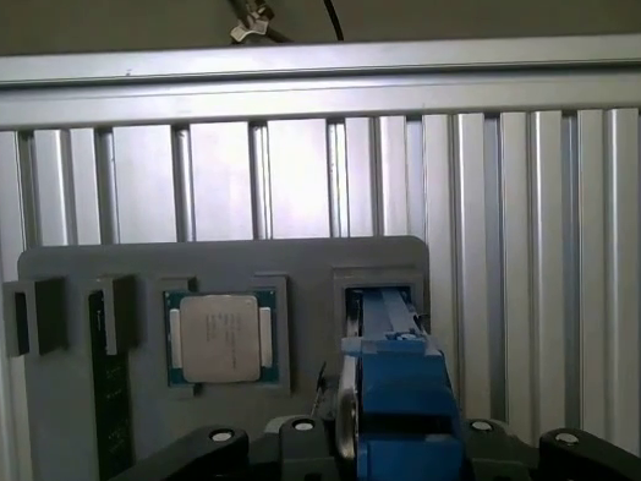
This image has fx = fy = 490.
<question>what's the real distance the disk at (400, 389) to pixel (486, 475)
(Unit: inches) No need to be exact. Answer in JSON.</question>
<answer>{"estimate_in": 1}</answer>
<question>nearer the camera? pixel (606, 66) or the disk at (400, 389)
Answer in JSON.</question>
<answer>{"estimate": "disk at (400, 389)"}</answer>
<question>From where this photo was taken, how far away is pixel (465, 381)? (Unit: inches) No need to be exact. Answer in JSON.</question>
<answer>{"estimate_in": 10}</answer>
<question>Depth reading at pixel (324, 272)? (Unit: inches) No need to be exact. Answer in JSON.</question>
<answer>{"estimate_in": 9}</answer>
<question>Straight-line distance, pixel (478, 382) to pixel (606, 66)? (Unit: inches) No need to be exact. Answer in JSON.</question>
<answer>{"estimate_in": 7}</answer>
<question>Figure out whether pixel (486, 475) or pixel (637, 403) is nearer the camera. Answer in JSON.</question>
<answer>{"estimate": "pixel (486, 475)"}</answer>
